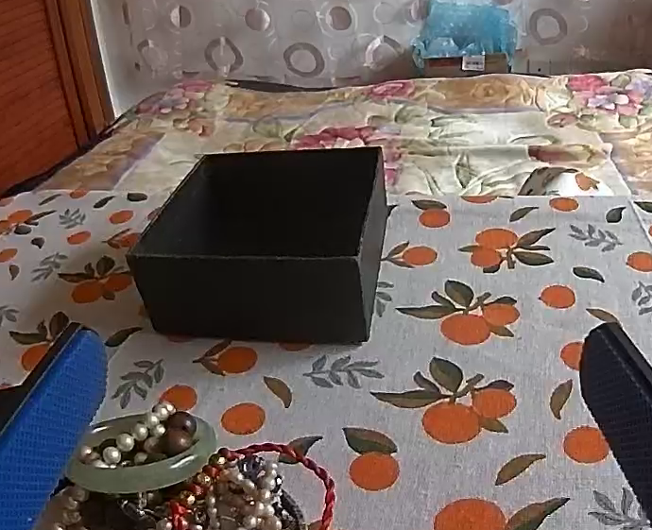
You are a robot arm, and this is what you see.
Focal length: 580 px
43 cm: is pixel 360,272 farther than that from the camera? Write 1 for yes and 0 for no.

0

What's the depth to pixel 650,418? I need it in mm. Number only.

79

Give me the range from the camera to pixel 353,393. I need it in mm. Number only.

283

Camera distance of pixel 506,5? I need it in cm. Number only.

190.8

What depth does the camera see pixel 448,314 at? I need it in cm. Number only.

32.0

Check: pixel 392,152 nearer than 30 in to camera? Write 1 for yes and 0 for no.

0

